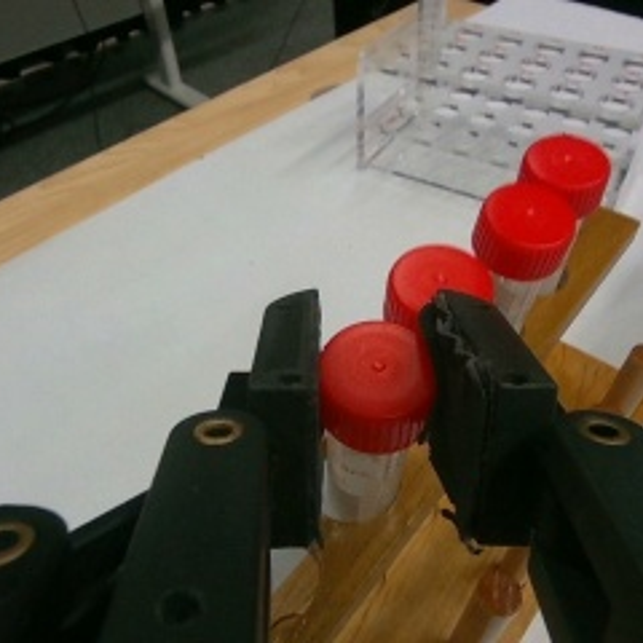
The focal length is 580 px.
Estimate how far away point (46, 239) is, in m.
0.375
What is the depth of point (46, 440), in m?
0.247
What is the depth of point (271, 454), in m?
0.076
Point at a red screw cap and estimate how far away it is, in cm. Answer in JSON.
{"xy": [432, 269], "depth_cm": 9.9}
